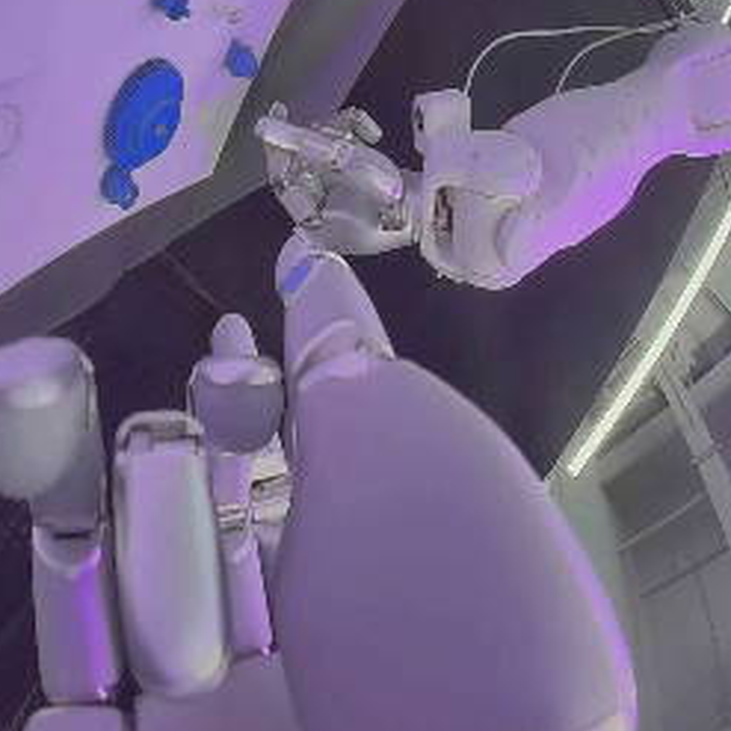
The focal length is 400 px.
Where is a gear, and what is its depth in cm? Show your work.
Pixel: (140, 108)
Edges: (117, 170), (170, 64)
Size in pixels = √((170 - 117)² + (170 - 64)²) = 119 px
Real size ≈ 6.1 cm
Depth = focal length × real size / size in pixels = 400 × 6.1 / 119 = 20.5 cm
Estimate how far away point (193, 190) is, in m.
0.37
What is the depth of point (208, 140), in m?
0.33
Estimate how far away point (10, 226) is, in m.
0.16
